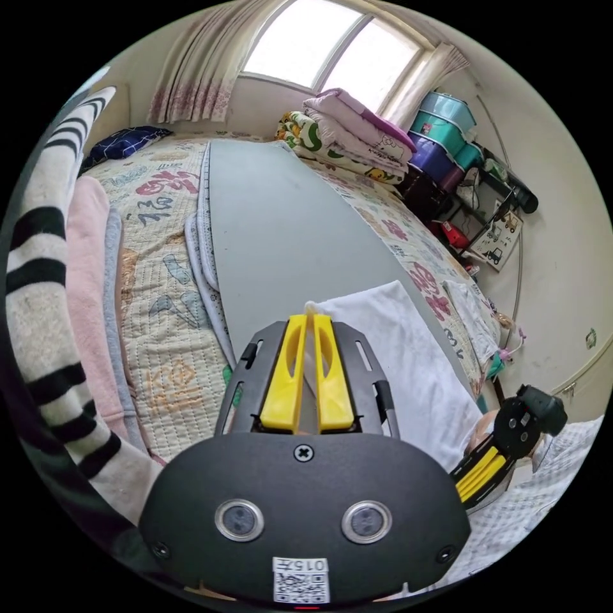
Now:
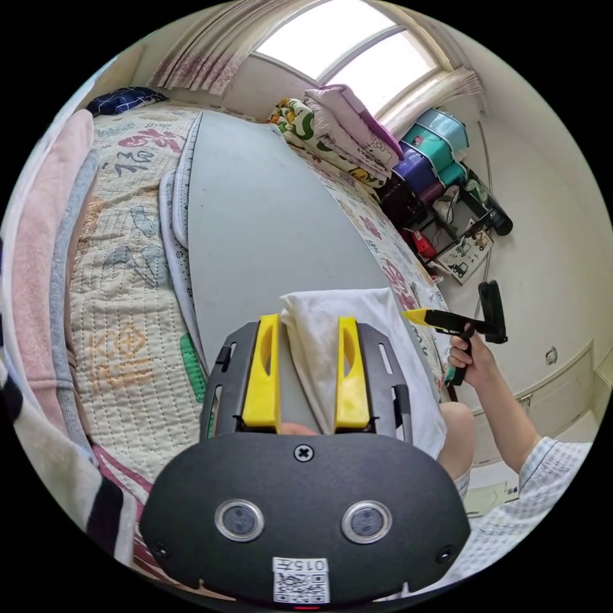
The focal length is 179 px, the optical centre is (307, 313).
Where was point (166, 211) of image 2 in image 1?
[195, 257]
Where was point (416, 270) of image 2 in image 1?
[448, 265]
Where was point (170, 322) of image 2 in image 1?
[213, 356]
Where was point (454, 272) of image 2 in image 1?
[489, 259]
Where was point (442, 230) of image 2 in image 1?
[471, 217]
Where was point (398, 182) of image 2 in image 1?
[417, 174]
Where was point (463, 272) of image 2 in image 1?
[498, 258]
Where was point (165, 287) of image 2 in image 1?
[206, 327]
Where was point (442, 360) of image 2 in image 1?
[481, 360]
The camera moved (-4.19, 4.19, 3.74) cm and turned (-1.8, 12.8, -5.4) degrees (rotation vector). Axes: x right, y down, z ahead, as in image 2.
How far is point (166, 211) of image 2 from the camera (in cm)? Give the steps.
In image 1: (195, 257)
Lens distortion: too large to triangulate
Estimated depth ~ 29.8 cm
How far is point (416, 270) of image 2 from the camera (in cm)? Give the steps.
In image 1: (448, 265)
Lens distortion: too large to triangulate
Estimated depth ~ 150.7 cm
